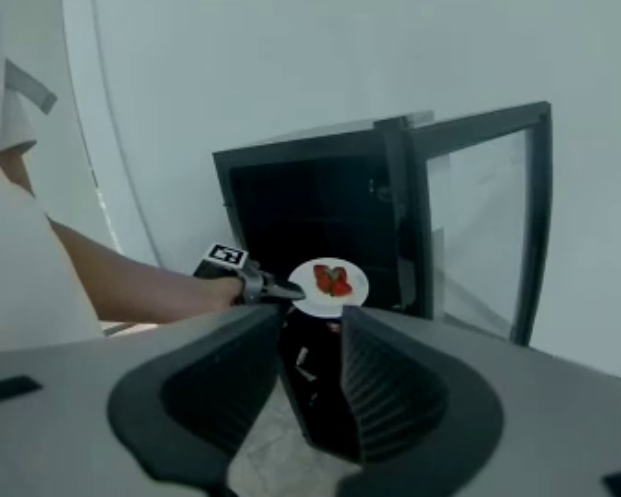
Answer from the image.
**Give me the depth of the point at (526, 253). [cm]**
52.7 centimeters

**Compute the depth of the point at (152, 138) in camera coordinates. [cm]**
80.6 centimeters

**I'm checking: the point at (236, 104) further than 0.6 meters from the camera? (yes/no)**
yes

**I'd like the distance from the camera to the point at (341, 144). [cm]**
37.3 centimeters

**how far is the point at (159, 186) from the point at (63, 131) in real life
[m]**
0.394 meters

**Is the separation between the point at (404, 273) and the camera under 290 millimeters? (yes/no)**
no

